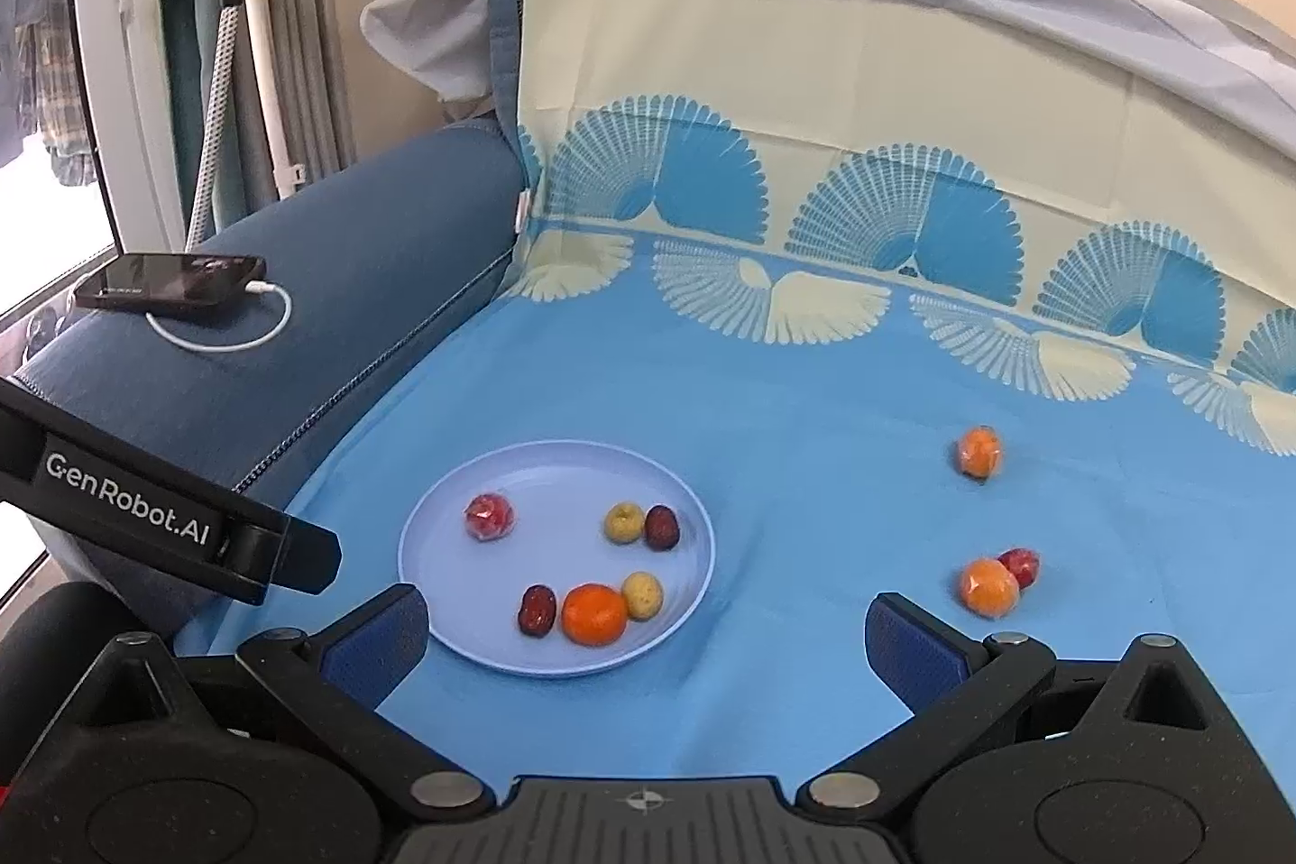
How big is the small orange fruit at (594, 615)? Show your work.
True size ≈ 3.7 cm
Edge pixels: (562, 615), (628, 615)
Apparent size = 628 − 562 = 66 px
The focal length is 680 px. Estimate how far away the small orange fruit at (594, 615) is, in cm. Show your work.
Depth = focal length × true size / apparent size = 680 × 3.7 / 66 = 38.1 cm
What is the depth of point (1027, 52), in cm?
55.2
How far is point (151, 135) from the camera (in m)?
0.823
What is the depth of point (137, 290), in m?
0.373
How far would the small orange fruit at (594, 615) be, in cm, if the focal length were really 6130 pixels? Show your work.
Depth = focal length × true size / apparent size = 6130 × 3.7 / 66 = 343.7 cm
